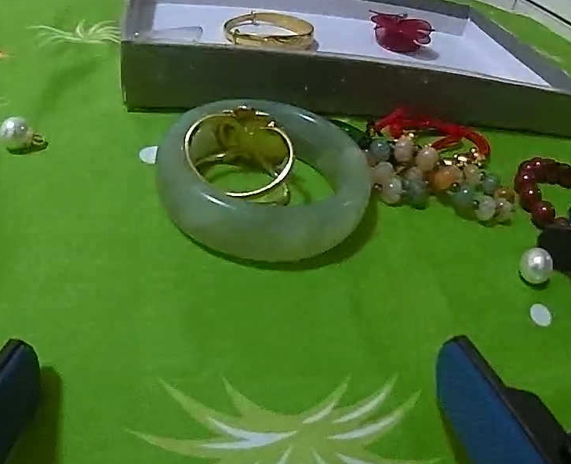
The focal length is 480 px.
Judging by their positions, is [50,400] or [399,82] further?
[399,82]

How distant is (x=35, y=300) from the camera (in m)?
0.125

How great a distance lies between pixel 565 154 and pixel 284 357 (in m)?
0.233

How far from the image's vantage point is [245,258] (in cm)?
15.1

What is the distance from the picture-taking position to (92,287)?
5.24 inches

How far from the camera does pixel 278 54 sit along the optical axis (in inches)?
7.96

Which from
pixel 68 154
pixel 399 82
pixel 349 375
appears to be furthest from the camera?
pixel 399 82

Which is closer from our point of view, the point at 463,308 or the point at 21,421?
the point at 21,421

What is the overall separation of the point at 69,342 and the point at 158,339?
0.024 meters

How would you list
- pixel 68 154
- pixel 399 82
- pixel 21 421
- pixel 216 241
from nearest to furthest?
pixel 21 421, pixel 216 241, pixel 68 154, pixel 399 82

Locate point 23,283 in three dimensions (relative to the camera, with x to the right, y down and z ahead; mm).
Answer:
(-77, 16, 128)

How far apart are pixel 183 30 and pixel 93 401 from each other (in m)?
0.248

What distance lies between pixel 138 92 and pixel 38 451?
6.17 inches

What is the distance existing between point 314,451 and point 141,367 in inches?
1.92

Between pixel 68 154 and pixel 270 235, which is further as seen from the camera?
pixel 68 154

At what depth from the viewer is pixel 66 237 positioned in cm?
14.5

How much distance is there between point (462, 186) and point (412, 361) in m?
0.085

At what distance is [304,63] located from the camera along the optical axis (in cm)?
20.8

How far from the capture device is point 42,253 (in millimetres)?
138

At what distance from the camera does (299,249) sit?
0.151m

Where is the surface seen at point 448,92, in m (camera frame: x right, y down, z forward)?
(0.086, -0.071, 0.236)

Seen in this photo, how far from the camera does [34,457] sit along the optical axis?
0.305ft

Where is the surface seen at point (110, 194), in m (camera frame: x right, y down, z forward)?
(-0.062, -0.013, 0.165)
